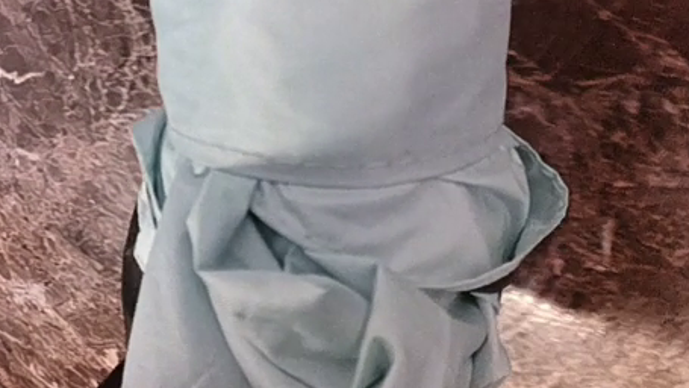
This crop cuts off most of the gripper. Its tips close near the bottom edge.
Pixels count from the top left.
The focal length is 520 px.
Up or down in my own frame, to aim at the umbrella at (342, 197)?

up

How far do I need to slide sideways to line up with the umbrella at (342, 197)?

right 9mm

